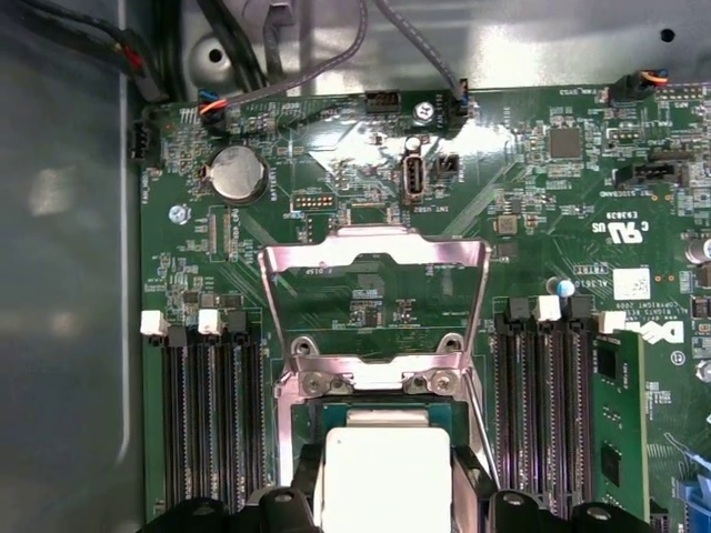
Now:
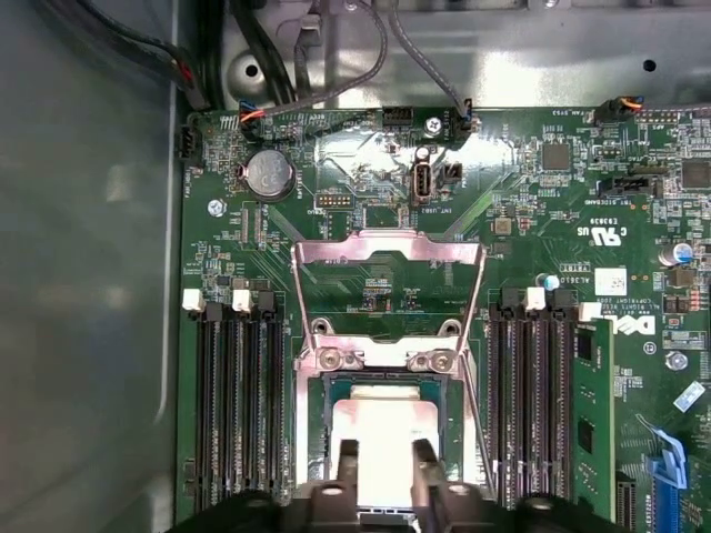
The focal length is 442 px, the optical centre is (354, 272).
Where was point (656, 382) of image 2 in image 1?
[686, 396]
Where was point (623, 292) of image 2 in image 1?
[646, 295]
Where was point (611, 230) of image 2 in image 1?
[631, 225]
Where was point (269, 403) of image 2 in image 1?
[247, 436]
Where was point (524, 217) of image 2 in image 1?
[532, 213]
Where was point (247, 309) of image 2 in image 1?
[215, 331]
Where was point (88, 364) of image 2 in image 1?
[17, 414]
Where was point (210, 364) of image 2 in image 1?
[178, 394]
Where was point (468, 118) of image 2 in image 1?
[464, 101]
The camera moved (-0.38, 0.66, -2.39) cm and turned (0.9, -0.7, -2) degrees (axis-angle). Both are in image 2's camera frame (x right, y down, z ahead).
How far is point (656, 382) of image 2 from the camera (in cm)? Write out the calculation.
In image 1: (686, 396)
Lens distortion: small
Without the rotation = (686, 396) rotated by (-0.9, 0.7, 2) degrees = (691, 417)
Parallax in x = 691 - 656 = 35 px
Pixels from centre = 691 - 354 = 337 px
Depth = (focal length * move right - pixels from centre * move ahead) / parallax = (442 * (-0.38) - 337 * (-2.39)) / 35 = (-167.96 - (-805.43)) / 35 = 637.47 / 35 = 18.2 cm
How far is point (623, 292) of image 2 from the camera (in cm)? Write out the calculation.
In image 1: (646, 295)
Lens distortion: small
Without the rotation = (646, 295) rotated by (-0.9, 0.7, 2) degrees = (653, 313)
Parallax in x = 653 - 623 = 30 px
Pixels from centre = 653 - 354 = 299 px
Depth = (focal length * move right - pixels from centre * move ahead) / parallax = (442 * (-0.38) - 299 * (-2.39)) / 30 = (-167.96 - (-714.61)) / 30 = 546.65 / 30 = 18.2 cm
